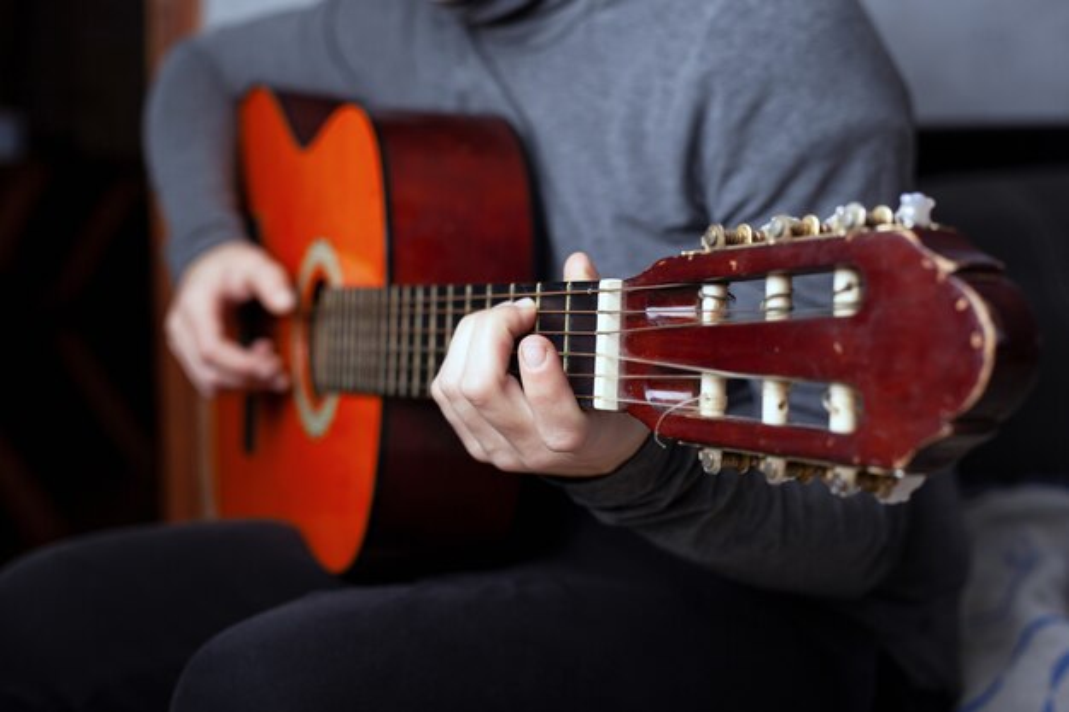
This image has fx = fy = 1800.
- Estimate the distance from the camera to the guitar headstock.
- Roughly 60.4 cm
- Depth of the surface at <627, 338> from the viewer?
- Roughly 68.3 cm
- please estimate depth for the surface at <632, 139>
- Roughly 87.1 cm
